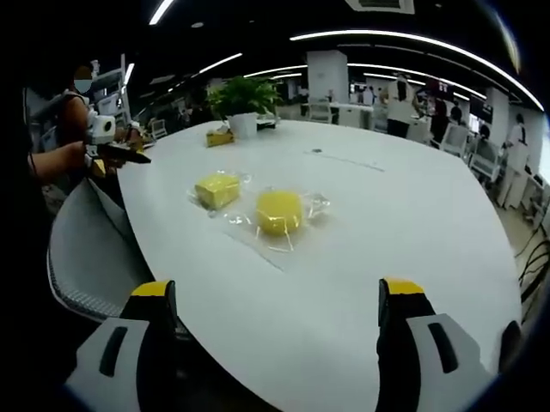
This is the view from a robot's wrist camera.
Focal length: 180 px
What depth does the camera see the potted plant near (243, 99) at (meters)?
0.731
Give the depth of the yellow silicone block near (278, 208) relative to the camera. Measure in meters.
0.281
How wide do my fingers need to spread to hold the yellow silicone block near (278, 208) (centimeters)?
6.9
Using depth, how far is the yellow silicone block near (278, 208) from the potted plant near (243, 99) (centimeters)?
68.1
